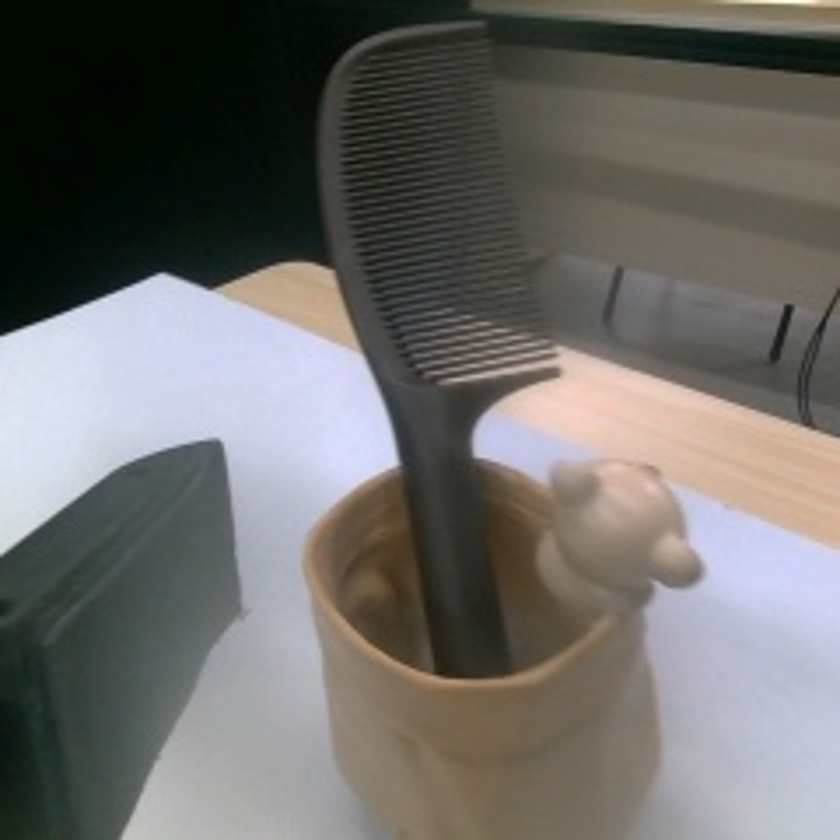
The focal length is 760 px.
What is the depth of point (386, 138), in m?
0.20
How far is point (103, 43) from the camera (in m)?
1.13
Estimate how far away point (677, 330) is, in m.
1.93
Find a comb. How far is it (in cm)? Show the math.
Position in the image: (411, 173)
Edge pixels: (374, 367), (545, 332)
Size in the image = √((545 - 374)² + (367 - 332)²) = 175 px
True size ≈ 4.4 cm
Distance from the camera = focal length × true size / size in the image = 760 × 4.4 / 175 = 19.1 cm
